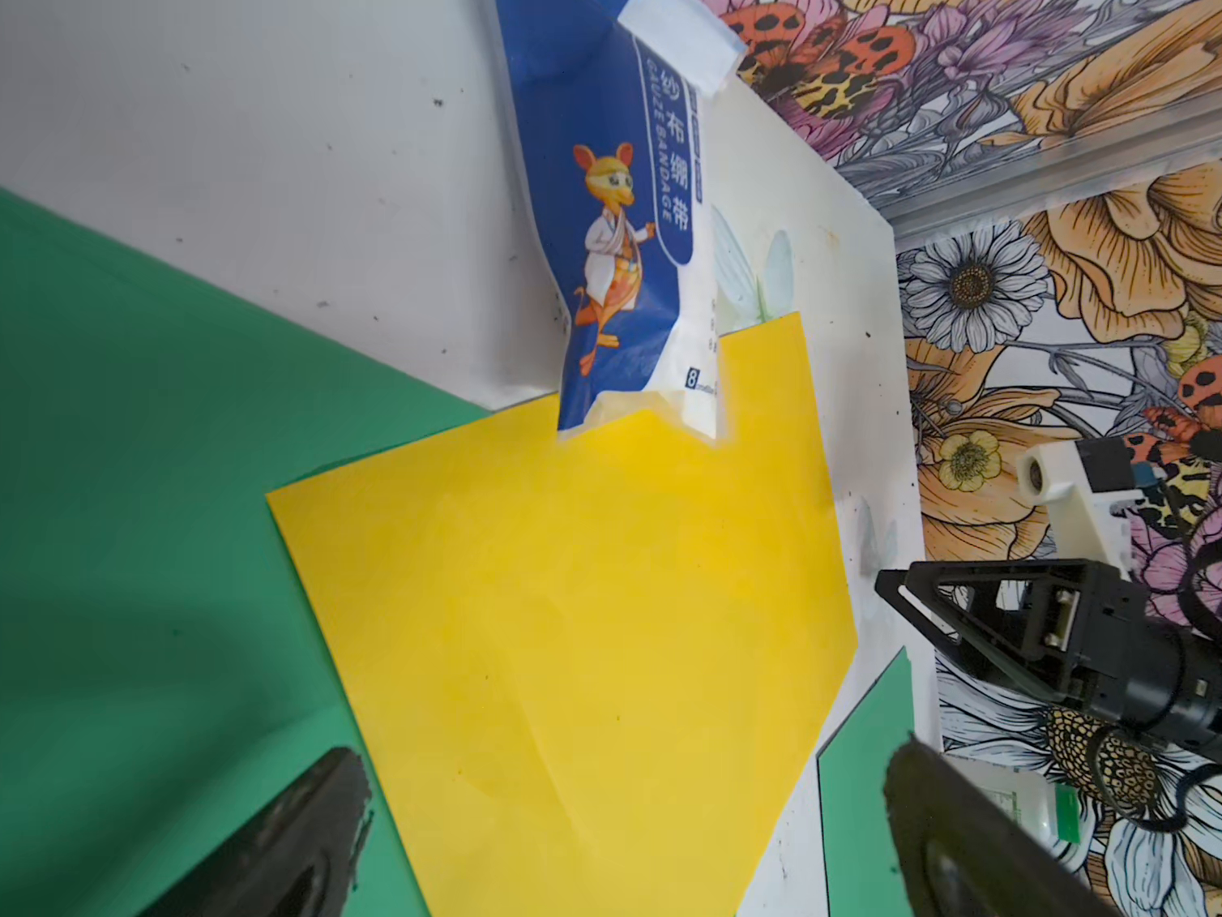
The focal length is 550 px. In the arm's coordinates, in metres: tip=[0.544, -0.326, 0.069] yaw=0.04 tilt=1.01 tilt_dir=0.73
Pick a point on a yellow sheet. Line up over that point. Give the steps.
Yellow sheet: pixel (583, 606)
Where the gripper would land: (453, 713)
Offset right in the picture ≈ 0.044 m
Offset up in the picture ≈ 0.019 m
Picture right, in the arm's axes = (cos(yaw), sin(yaw)) = (cos(0.04), sin(0.04)) = (0.999, 0.040)
Picture up, in the arm's axes = (-sin(yaw), cos(yaw)) = (-0.040, 0.999)
Move = offset right · picture right + offset up · picture up = 0.044 · (0.999, 0.040) + 0.019 · (-0.040, 0.999) = (0.043, 0.021) m
New position = tip + move = (0.544, -0.326) + (0.043, 0.021) = (0.587, -0.305) m
Distance to move = √(0.043² + 0.021²) = 0.048 m
Lined up already (within 0.02 m)? 0.048 ≥ 0.02, so no
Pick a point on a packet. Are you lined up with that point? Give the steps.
Packet: pixel (604, 106)
Where the gripper would land: (453, 713)
Offset right in the picture ≈ 0.020 m
Offset up in the picture ≈ 0.143 m
Picture right, in the arm's axes = (cos(yaw), sin(yaw)) = (cos(0.04), sin(0.04)) = (0.999, 0.040)
Picture up, in the arm's axes = (-sin(yaw), cos(yaw)) = (-0.040, 0.999)
Move = offset right · picture right + offset up · picture up = 0.020 · (0.999, 0.040) + 0.143 · (-0.040, 0.999) = (0.014, 0.144) m
New position = tip + move = (0.544, -0.326) + (0.014, 0.144) = (0.558, -0.182) m
Distance to move = √(0.014² + 0.144²) = 0.145 m
Lined up (within 0.02 m)? 0.145 ≥ 0.02, so no
